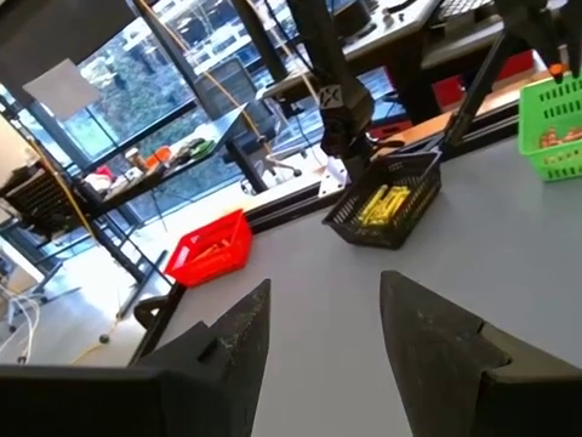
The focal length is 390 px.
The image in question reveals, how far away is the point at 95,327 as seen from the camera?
296.4 centimetres

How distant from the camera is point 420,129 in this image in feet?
2.454

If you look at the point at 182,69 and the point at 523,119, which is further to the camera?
the point at 182,69

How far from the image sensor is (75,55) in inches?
123.68

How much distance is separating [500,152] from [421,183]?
137 millimetres

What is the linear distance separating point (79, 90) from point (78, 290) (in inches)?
75.43

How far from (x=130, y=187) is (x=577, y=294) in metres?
2.174

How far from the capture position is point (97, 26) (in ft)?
9.977

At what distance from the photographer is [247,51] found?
3125 mm

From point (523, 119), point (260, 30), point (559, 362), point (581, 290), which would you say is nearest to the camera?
point (559, 362)

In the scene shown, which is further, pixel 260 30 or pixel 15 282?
pixel 15 282

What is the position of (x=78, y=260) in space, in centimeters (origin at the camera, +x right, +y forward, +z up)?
(-215.8, 391.7, -42.5)

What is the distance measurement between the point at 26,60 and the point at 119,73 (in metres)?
0.749

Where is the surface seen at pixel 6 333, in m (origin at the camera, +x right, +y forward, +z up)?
(-2.828, 3.803, -1.140)

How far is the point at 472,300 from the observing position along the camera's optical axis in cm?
38.7

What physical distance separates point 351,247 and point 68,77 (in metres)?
3.391

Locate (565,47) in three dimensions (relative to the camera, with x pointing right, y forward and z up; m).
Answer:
(0.276, 0.396, 0.171)

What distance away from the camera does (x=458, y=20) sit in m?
0.845

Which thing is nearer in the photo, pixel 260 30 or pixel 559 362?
pixel 559 362

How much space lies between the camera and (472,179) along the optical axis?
1.770 feet

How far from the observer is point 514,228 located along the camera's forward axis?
43.1 centimetres

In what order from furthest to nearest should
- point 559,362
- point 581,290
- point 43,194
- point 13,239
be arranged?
point 13,239 > point 43,194 > point 581,290 > point 559,362

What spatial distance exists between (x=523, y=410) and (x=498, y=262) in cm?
40.4
